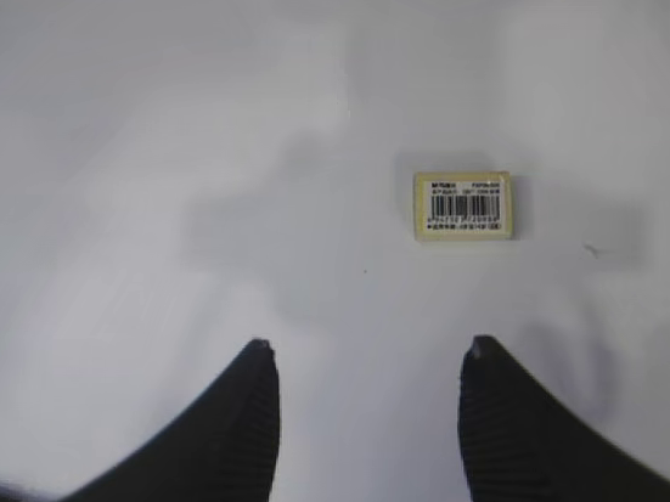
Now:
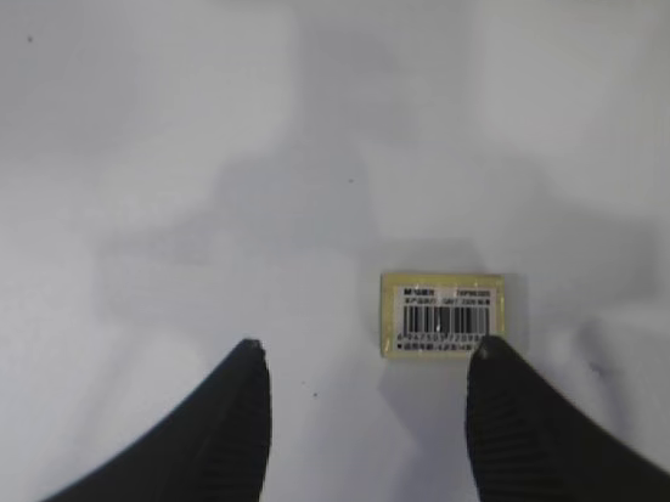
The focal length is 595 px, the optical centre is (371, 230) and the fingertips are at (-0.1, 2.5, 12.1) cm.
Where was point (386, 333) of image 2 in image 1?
[418, 217]
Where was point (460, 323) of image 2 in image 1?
[476, 208]
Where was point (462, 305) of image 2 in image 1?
[477, 194]
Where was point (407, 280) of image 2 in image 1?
[434, 177]
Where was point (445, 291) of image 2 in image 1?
[464, 184]
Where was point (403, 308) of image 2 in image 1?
[431, 197]
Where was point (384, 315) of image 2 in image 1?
[416, 203]
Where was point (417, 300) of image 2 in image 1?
[442, 191]
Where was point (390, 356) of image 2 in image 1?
[422, 235]
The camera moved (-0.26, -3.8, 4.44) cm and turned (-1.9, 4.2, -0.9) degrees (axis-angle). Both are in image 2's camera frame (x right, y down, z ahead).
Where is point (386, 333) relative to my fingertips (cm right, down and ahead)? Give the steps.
Match in image 1: (418, 217)
Lens distortion: small
Corrected for the turn = (418, 217) rotated by (1.9, -4.2, 0.9) degrees = (375, 198)
Parallax in y = 198 − 333 = -135 px
Pixels from centre = 198 − 230 = -32 px
Depth = (focal length × move down − pixels from centre × move ahead) / parallax = (595 × (-3.8) − (-32) × 4.44) / (-135) = (-2261 − (-142.08)) / (-135) = -2118.92 / (-135) = 15.7 cm
Right of the camera = (x − centre x) × depth / focal length = (386 − 371) × 15.7 / 595 = 0.4 cm
Down from the camera = (y − centre y) × depth / focal length = (333 − 230) × 15.7 / 595 = 2.7 cm
From the fingertips = (right, down, depth) − fingertips = (0.4, 2.7, 15.7) − (-0.1, 2.5, 12.1) = (0.5, 0.2, 3.6) cm
If I closed now, would that point be between the fingertips? no
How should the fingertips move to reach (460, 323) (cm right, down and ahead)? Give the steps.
Match in image 1: (476, 208)
Lens distortion: small
Corrected for the turn = (476, 208) rotated by (1.9, -4.2, 0.9) degrees = (432, 190)
Parallax in y = 190 − 323 = -133 px
Pixels from centre = 190 − 230 = -40 px
Depth = (focal length × move down − pixels from centre × move ahead) / parallax = (595 × (-3.8) − (-40) × 4.44) / (-133) = (-2261 − (-177.6)) / (-133) = -2083.4 / (-133) = 15.7 cm
Right of the camera = (x − centre x) × depth / focal length = (460 − 371) × 15.7 / 595 = 2.3 cm
Down from the camera = (y − centre y) × depth / focal length = (323 − 230) × 15.7 / 595 = 2.5 cm
From the fingertips = (right, down, depth) − fingertips = (2.3, 2.5, 15.7) − (-0.1, 2.5, 12.1) = (2.4, 0.0, 3.6) cm
If I closed now, would that point be between the fingertips? no
